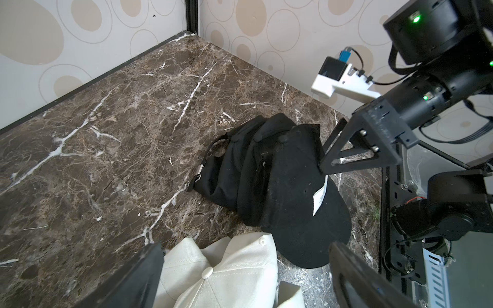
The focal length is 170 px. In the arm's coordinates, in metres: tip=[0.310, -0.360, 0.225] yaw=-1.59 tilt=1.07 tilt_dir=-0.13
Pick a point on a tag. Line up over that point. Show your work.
Tag: pixel (319, 195)
Spot straight below the gripper: (223, 264)
Offset right in the picture ≈ 0.132 m
Offset up in the picture ≈ 0.081 m
Picture right, in the arm's axes = (cos(yaw), sin(yaw)) = (cos(-1.59), sin(-1.59)) = (-0.019, -1.000)
Picture up, in the arm's axes = (-sin(yaw), cos(yaw)) = (1.000, -0.019)
Move = offset right × picture right + offset up × picture up = 0.132 × (-0.019, -1.000) + 0.081 × (1.000, -0.019) = (0.078, -0.134) m
Target = tip + move = (0.310, -0.360) + (0.078, -0.134) = (0.388, -0.494) m
Distance to move = √(0.078² + (-0.134)²) = 0.155 m
Lined up already (within 0.02 m)? 0.155 ≥ 0.02, so no
